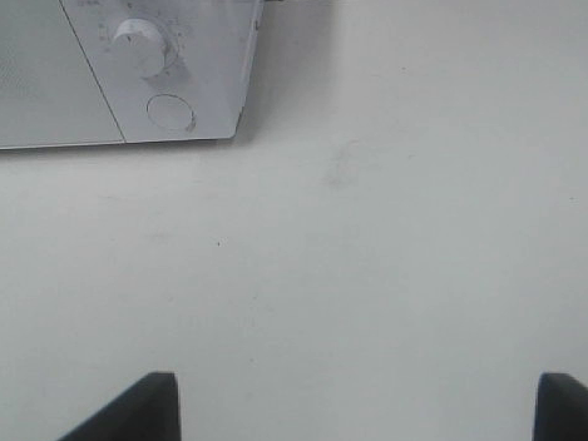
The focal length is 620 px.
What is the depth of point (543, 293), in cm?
41.6
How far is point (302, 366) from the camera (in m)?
0.393
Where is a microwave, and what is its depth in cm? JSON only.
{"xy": [73, 60], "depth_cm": 46.3}
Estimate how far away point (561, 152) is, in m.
0.504
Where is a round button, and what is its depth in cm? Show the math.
Position in the image: (171, 113)
Endpoints: (148, 112), (192, 112)
Span in the image = 192 - 148 = 44 px
Real span ~ 3.5 cm
Depth = focal length * real span / span in the image = 620 * 3.5 / 44 = 49.3 cm
